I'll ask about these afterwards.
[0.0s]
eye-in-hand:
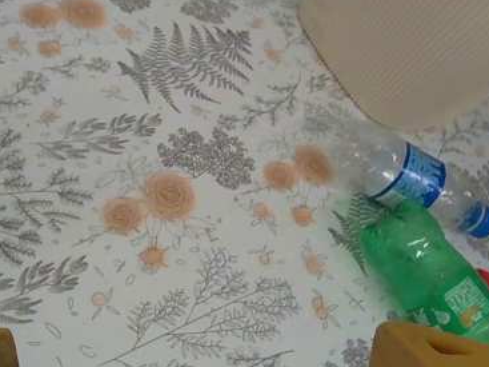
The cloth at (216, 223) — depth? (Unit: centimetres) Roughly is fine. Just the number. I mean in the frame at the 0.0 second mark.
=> 41
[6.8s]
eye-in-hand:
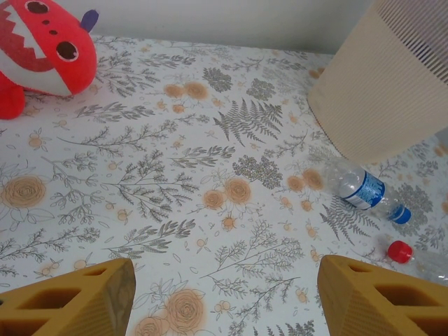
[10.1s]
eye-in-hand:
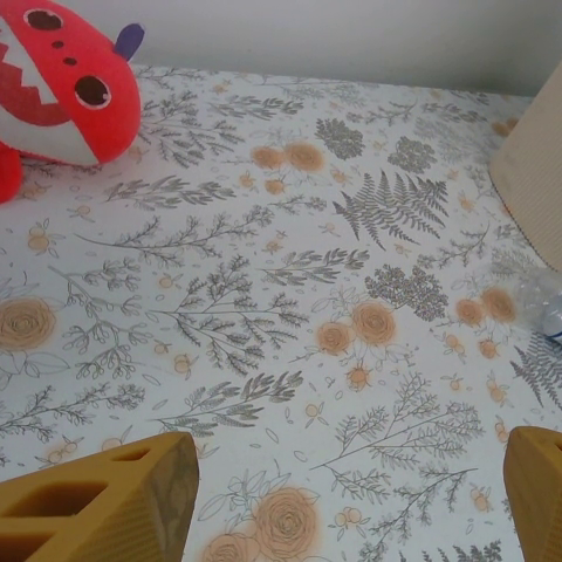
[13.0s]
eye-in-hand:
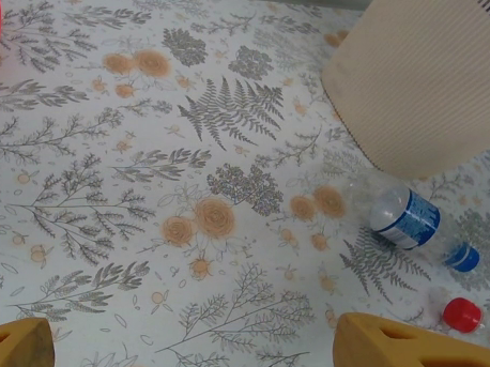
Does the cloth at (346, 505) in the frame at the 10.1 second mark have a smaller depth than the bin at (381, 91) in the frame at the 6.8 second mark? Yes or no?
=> yes
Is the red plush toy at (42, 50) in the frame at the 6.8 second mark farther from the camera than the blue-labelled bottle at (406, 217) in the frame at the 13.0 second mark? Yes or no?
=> no
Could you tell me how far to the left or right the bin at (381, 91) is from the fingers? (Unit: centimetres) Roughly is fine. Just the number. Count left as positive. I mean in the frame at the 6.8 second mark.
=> -24
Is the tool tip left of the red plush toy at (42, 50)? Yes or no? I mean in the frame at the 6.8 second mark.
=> no
